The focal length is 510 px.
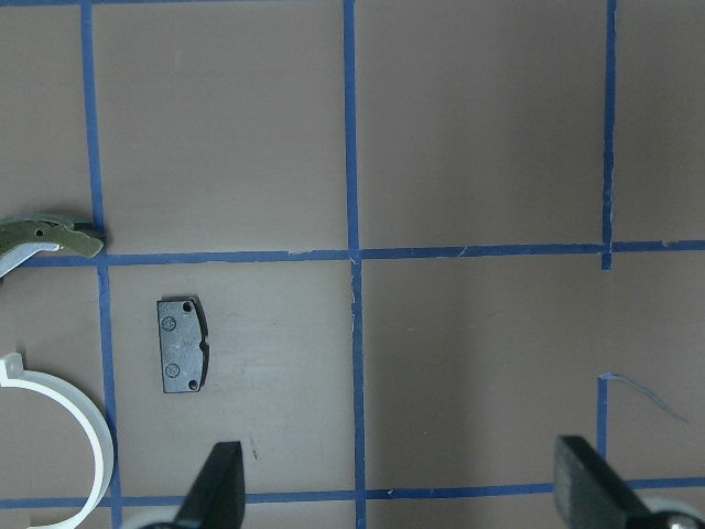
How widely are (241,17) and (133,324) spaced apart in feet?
1.000

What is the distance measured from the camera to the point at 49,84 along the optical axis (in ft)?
1.540

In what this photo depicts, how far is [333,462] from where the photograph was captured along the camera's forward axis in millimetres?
505

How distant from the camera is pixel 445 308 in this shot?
1.621 ft

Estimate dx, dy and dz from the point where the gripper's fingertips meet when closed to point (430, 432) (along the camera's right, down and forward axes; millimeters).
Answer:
(61, 106, 344)

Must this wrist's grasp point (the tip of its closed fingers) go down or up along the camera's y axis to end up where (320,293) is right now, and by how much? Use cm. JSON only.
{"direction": "up", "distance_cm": 3.1}

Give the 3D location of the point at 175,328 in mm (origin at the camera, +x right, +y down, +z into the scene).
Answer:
(-169, 59, 482)

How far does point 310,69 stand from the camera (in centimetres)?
47.3

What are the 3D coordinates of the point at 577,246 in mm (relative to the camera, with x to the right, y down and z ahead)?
(214, -20, 491)

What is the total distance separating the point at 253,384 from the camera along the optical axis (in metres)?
0.497

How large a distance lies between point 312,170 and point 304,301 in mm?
125

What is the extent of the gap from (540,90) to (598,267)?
0.581 feet

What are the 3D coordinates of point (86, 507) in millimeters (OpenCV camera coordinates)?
(-253, 227, 479)

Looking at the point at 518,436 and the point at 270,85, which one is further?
the point at 518,436

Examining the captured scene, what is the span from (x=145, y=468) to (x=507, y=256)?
409 mm

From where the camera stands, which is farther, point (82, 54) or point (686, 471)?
point (686, 471)

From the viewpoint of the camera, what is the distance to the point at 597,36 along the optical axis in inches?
18.70

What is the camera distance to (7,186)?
1.563 ft

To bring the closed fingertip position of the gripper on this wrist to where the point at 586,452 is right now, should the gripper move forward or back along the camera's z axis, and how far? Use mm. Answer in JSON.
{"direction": "back", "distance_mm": 28}

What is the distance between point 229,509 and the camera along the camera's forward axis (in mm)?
130

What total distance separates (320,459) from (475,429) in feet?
0.512

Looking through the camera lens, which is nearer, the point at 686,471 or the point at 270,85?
the point at 270,85

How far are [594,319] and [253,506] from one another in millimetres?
383

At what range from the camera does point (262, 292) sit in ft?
1.605

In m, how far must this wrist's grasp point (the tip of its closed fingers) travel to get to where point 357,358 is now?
0.338
